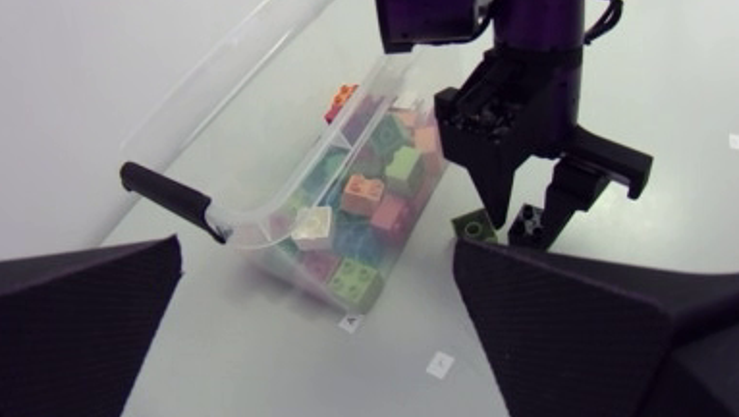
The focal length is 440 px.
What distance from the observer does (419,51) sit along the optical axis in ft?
0.941

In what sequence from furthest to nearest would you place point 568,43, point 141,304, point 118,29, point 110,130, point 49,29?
point 110,130 → point 118,29 → point 49,29 → point 568,43 → point 141,304

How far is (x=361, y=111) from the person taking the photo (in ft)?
0.776

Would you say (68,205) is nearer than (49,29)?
No

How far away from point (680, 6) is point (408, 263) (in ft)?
1.615

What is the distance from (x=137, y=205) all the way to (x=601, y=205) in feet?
1.836

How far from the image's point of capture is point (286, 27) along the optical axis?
39.2cm

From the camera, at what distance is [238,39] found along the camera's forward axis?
35.7 cm

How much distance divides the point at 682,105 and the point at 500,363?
1.380 feet

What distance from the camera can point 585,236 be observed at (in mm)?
328

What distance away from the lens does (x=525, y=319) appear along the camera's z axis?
0.248 ft

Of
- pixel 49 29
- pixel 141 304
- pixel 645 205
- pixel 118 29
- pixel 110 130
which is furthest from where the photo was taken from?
pixel 110 130

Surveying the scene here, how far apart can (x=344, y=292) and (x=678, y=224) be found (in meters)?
0.277

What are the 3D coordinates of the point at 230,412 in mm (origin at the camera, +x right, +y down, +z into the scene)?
(-111, 178, 333)

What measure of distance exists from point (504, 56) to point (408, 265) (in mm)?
199

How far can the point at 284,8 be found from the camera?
0.386m

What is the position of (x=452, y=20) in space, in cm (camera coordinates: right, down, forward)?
(4.6, -9.7, 21.2)

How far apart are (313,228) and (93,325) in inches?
7.41

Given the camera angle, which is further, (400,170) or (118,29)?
(118,29)

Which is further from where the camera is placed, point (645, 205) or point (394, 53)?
point (645, 205)

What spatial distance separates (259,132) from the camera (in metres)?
0.391

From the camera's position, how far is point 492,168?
0.721ft

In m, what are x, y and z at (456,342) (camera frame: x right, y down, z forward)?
(0.067, 0.102, 0.318)
